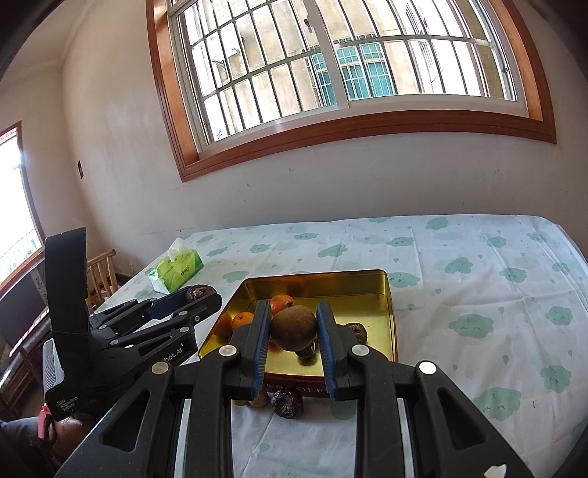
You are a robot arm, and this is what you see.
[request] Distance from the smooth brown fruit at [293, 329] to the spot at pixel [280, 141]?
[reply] 71 cm.
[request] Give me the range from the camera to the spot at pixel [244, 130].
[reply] 87 cm.
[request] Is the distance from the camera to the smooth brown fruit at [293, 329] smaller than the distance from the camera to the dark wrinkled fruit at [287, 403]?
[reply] Yes.
